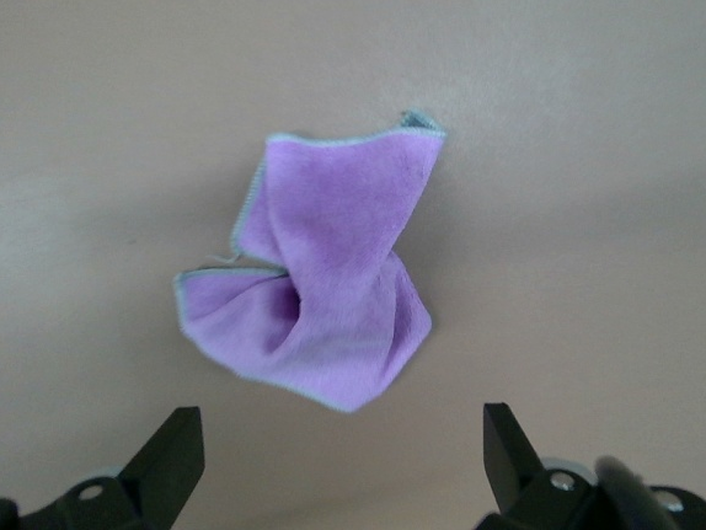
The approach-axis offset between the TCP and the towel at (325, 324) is 15.1 cm.
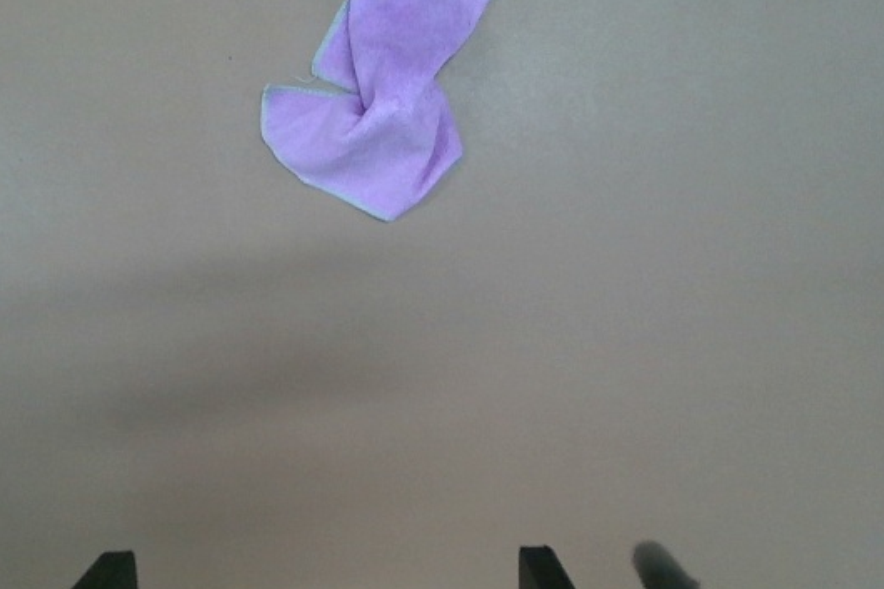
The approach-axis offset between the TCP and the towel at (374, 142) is 40.8 cm.
